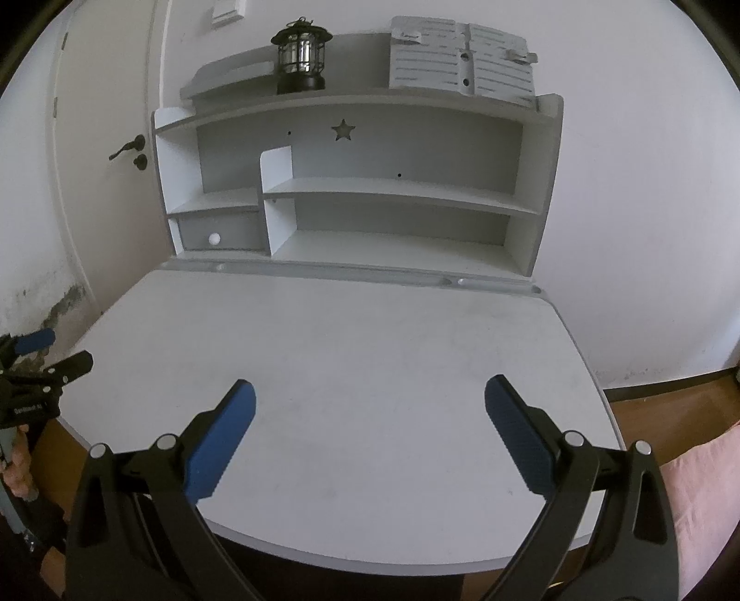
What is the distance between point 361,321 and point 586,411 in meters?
0.30

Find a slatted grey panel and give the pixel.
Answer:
[463,60]

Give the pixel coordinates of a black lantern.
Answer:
[301, 60]

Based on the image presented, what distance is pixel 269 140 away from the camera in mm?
510

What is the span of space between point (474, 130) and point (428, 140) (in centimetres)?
9.8

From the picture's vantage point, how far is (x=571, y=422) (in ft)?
0.73

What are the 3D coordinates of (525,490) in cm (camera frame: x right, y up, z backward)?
(13.0, -15.7, -17.3)

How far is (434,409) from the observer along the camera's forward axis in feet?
0.83

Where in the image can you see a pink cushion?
(703, 499)

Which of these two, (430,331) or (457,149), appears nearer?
(430,331)

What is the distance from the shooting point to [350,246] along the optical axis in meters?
0.55

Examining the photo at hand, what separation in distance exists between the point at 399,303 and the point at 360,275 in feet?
0.31

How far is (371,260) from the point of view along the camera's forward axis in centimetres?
49.8

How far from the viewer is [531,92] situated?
13.28 inches

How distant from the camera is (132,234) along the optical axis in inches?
27.81

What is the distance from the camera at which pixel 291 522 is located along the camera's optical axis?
0.16m

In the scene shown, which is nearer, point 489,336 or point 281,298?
point 489,336

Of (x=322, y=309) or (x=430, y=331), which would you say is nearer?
(x=430, y=331)

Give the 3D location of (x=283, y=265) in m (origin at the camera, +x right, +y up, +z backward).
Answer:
(-0.153, 0.067, -0.482)

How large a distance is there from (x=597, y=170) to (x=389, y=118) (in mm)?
526
